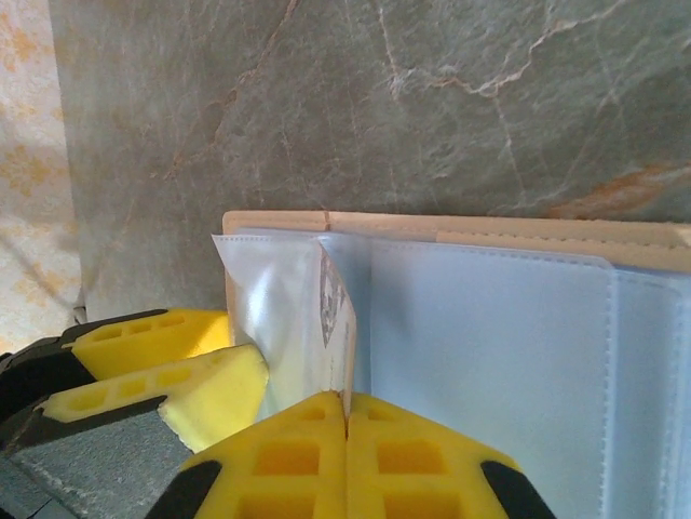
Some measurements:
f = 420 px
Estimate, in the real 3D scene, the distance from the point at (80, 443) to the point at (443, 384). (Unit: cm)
roughly 9.4 centimetres

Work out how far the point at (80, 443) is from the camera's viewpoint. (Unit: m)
roughly 0.108 metres

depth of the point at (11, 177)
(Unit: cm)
roughly 49.4 centimetres

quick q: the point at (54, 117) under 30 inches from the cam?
yes

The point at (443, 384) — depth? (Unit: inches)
roughly 3.9 inches

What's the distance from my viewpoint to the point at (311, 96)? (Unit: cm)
roughly 12.8 centimetres

